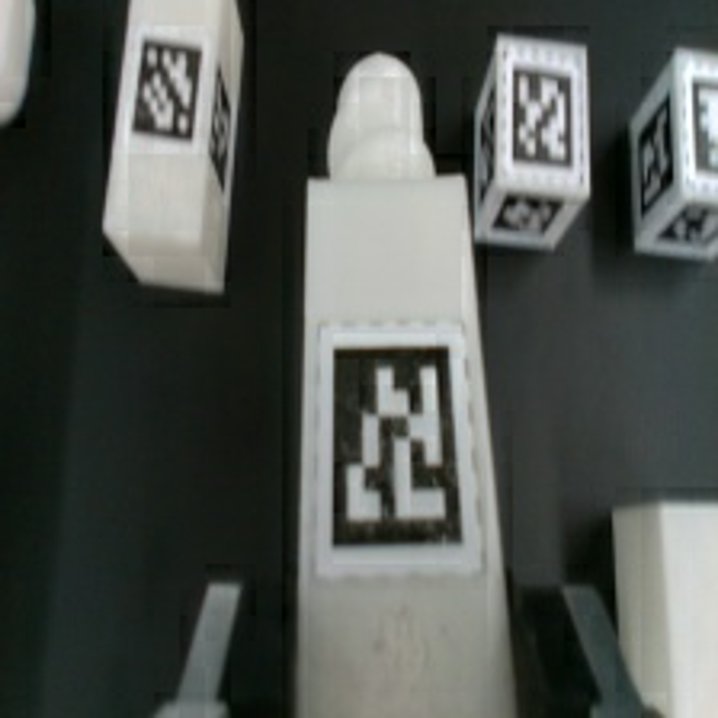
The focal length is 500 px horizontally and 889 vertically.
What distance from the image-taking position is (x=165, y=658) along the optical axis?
0.169m

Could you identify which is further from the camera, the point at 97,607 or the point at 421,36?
the point at 421,36

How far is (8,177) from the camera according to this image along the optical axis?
0.192m

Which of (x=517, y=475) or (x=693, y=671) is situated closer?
(x=693, y=671)

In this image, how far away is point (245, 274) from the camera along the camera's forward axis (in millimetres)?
189

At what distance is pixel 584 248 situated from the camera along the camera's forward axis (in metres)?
0.195

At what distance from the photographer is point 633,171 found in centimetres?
20.0

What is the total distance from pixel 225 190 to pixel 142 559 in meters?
0.078

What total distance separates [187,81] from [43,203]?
6.9cm

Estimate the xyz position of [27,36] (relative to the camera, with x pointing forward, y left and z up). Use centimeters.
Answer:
(18.7, 12.5, 6.6)

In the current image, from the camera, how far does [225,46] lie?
179 millimetres

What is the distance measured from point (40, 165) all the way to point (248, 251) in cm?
8.2

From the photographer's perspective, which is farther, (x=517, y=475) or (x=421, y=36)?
(x=421, y=36)

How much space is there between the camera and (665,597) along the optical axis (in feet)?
0.493

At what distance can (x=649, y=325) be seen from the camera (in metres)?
0.191

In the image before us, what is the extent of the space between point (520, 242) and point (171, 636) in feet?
0.482

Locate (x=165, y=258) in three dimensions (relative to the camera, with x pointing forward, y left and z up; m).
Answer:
(0.167, 0.065, 0.018)

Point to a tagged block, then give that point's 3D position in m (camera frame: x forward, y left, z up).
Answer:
(177, 129), at (0.165, 0.061, 0.041)
